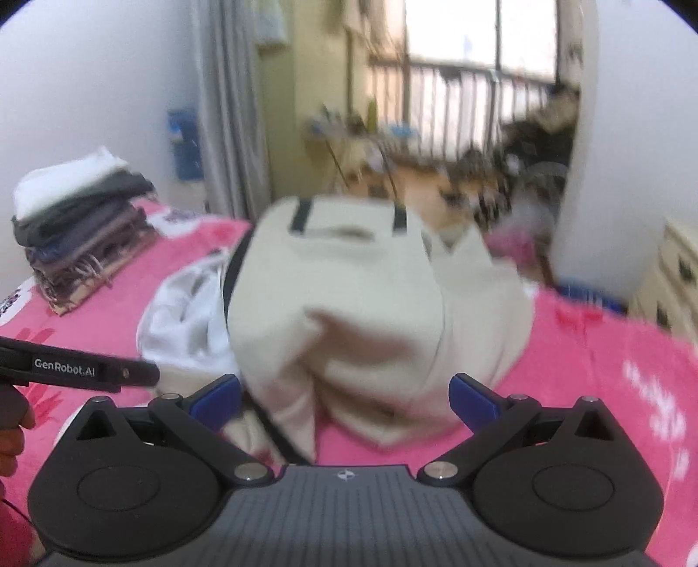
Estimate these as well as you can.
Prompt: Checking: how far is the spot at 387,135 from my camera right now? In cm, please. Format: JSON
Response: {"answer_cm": 156.5}

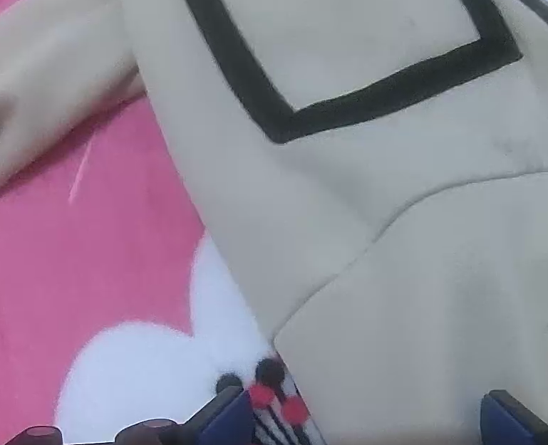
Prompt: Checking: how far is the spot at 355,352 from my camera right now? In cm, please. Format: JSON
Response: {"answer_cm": 14.1}

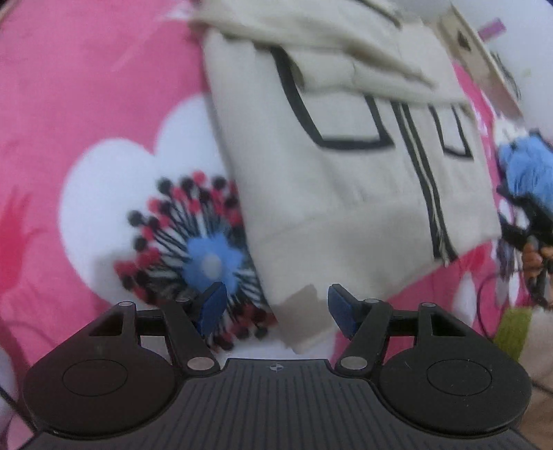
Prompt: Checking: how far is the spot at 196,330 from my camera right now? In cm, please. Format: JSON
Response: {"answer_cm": 7.5}

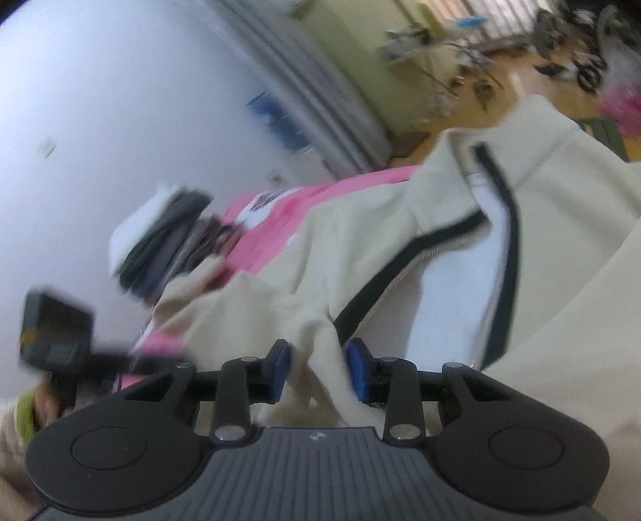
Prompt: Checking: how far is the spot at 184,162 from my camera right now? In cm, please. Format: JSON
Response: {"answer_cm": 122.5}

